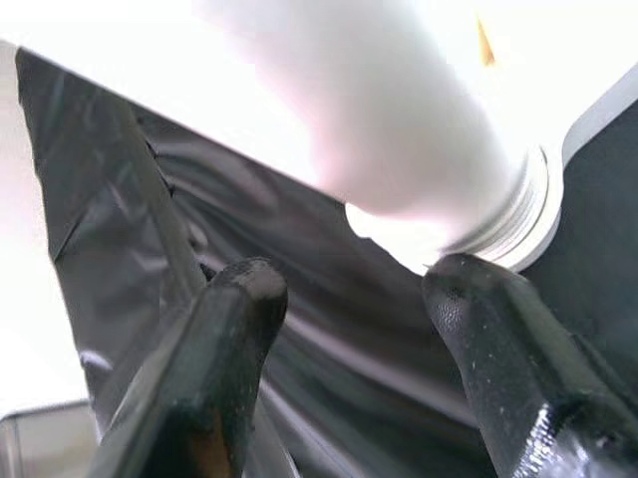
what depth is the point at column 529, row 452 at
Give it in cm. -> 6.0 cm
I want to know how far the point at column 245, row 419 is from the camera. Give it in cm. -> 6.9 cm
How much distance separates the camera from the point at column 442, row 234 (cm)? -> 10.7 cm
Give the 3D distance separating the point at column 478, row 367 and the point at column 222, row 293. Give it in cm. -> 4.8 cm
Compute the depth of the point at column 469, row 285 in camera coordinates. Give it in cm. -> 7.9 cm
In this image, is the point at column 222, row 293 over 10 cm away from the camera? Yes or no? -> no
